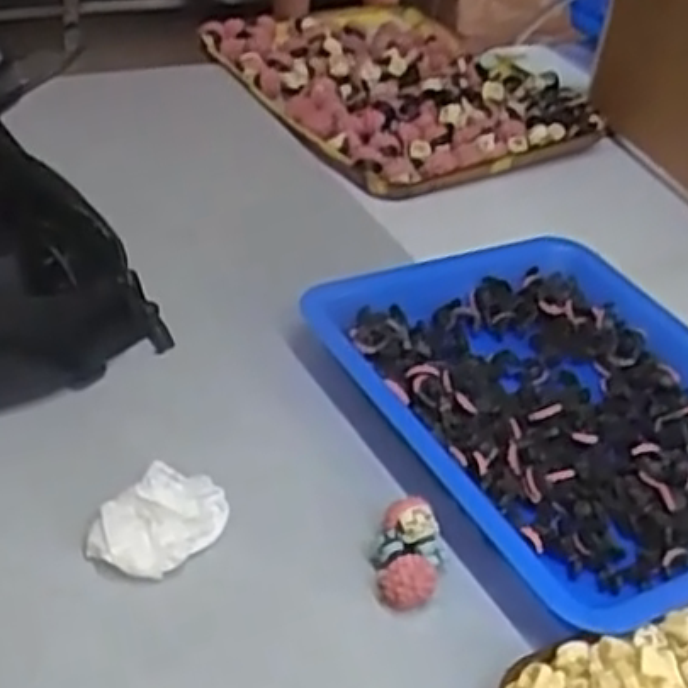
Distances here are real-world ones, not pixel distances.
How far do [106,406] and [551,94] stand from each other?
0.412 meters

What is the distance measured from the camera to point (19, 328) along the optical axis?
0.433 m

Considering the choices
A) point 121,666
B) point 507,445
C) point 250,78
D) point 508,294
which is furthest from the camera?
point 250,78

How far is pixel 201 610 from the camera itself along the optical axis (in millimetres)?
382

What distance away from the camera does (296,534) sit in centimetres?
41.6

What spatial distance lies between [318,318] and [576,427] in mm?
123

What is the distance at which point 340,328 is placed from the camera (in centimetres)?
48.1

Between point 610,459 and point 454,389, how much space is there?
0.237ft

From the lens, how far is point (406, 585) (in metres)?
0.385

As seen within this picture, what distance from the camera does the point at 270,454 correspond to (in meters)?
0.448

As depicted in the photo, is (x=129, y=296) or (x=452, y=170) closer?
(x=129, y=296)

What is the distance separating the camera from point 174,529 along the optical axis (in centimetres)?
38.6

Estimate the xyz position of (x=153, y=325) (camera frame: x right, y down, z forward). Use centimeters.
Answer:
(-8.8, -0.9, 49.2)

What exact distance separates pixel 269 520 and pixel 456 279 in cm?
17.5

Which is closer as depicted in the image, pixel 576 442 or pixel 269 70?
pixel 576 442

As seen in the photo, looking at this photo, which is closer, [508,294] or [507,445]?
[507,445]

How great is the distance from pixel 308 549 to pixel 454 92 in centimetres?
38.4

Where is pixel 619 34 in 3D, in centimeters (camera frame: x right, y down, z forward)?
(18.3, -20.5, 72.2)

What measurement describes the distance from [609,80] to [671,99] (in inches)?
2.63

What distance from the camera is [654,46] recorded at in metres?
0.691

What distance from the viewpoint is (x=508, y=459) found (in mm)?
441

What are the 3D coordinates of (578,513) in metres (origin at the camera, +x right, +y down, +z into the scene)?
(0.094, 0.068, 0.430)

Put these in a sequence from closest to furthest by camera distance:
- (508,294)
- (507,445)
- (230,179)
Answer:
(507,445)
(508,294)
(230,179)
